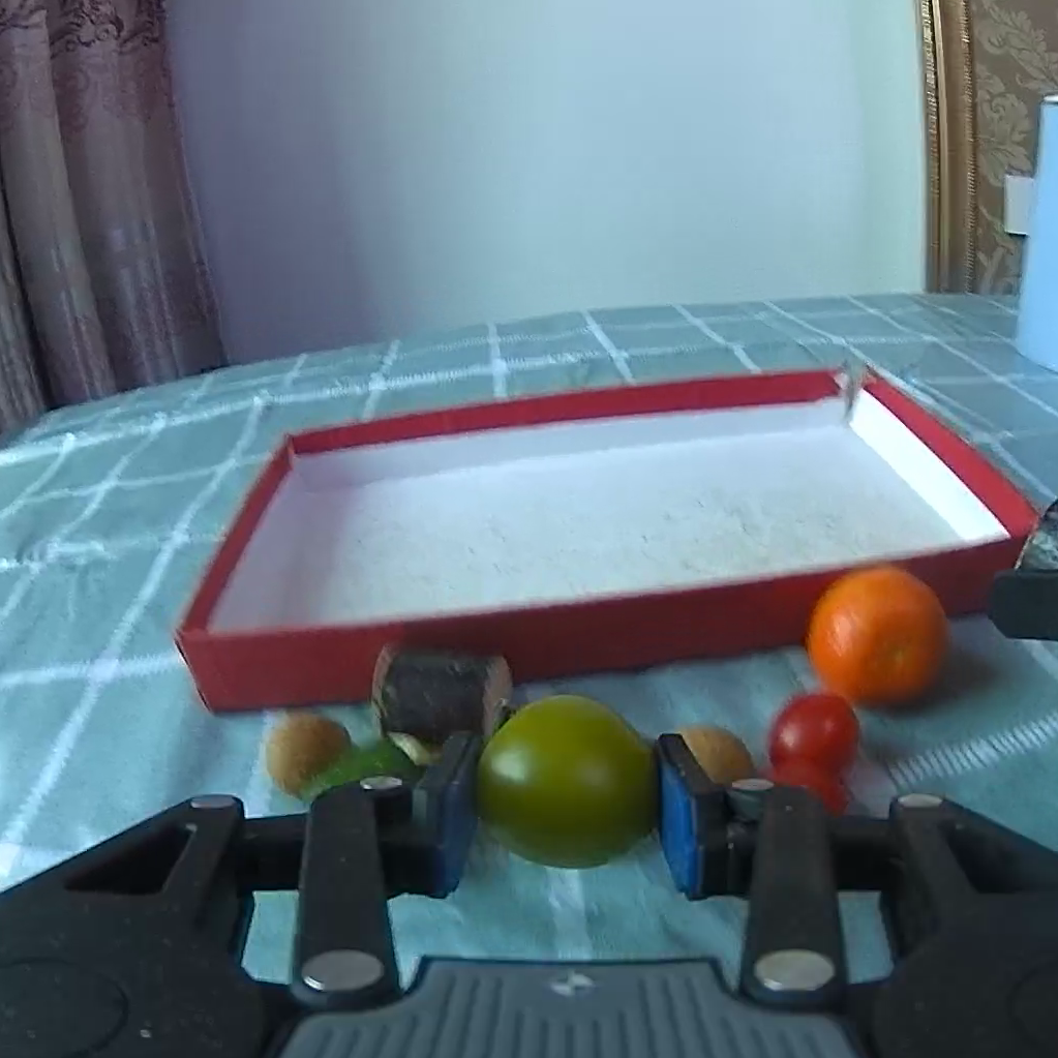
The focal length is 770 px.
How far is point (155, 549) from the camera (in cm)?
36.4
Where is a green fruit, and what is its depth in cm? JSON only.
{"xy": [566, 778], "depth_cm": 13.1}
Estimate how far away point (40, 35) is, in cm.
68.1
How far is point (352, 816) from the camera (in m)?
0.091
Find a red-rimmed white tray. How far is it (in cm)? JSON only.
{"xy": [640, 526], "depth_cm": 34.1}
